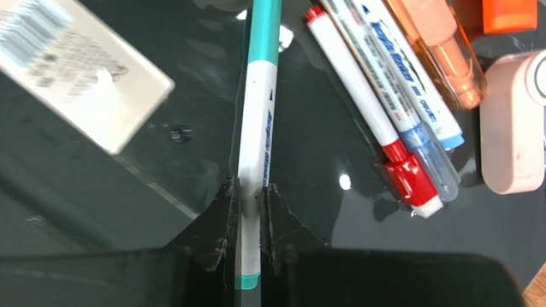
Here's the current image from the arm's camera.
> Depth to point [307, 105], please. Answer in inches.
7.1
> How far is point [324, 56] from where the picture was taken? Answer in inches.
7.0
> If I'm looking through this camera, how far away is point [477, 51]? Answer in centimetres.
19.0
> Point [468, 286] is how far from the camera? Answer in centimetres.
3.3
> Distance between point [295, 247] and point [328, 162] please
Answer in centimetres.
10.6
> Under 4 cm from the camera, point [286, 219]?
no
